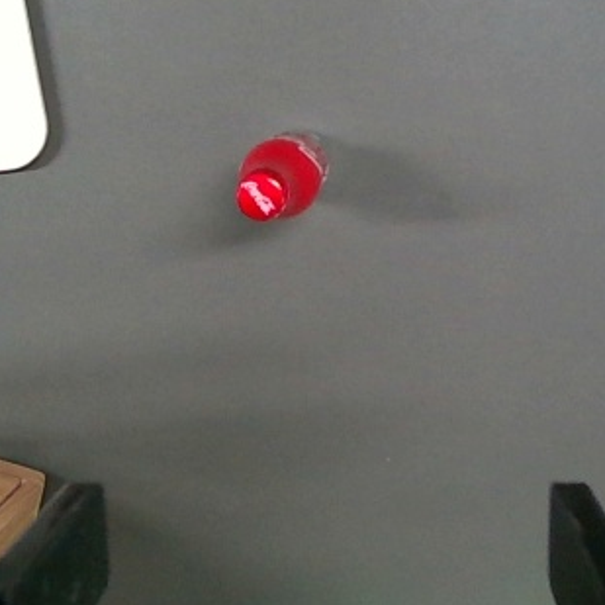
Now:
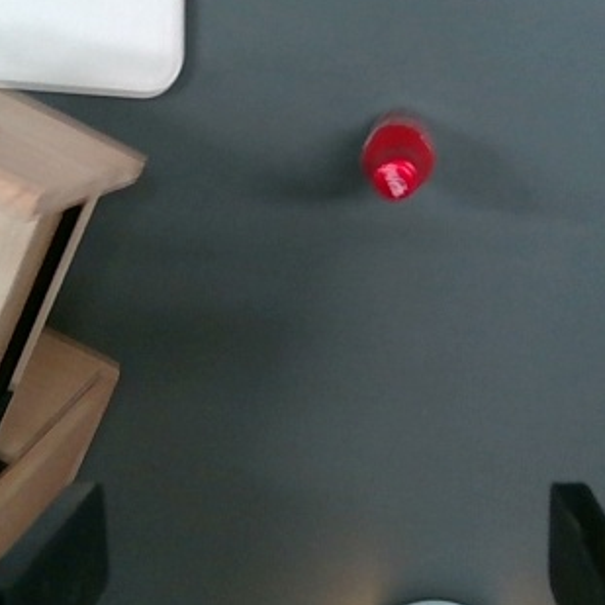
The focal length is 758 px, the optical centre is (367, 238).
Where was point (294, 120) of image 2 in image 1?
[179, 166]
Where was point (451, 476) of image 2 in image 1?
[433, 530]
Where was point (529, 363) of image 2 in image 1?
[491, 385]
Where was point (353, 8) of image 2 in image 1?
[217, 34]
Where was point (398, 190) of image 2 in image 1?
[268, 207]
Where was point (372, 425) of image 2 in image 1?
[334, 488]
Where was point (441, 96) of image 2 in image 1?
[331, 110]
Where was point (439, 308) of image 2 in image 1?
[379, 342]
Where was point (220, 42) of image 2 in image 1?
[83, 97]
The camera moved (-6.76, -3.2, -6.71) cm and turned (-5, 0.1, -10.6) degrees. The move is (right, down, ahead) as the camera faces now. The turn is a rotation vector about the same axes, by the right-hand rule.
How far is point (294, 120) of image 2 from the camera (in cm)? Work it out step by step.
Match in image 1: (179, 166)
Lens distortion: small
With the camera's turn undone = (179, 166) rotated by (5, -0.1, 10.6) degrees = (198, 65)
Disparity in x = 198 - 294 = -96 px
Pixels from centre = 198 - 367 = -169 px
Depth = (focal length * move right - pixels from centre * move ahead) / disparity = (758 * (-6.76) - (-169) * (-6.71)) / (-96) = (-5124.08 - 1133.99) / (-96) = -6258.07 / (-96) = 65.2 cm
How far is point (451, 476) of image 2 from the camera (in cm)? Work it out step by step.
Match in image 1: (433, 530)
Lens distortion: small
With the camera's turn undone = (433, 530) rotated by (5, -0.1, 10.6) degrees = (383, 463)
Disparity in x = 383 - 451 = -68 px
Pixels from centre = 383 - 367 = 16 px
Depth = (focal length * move right - pixels from centre * move ahead) / disparity = (758 * (-6.76) - 16 * (-6.71)) / (-68) = (-5124.08 - (-107.36)) / (-68) = -5016.72 / (-68) = 73.8 cm
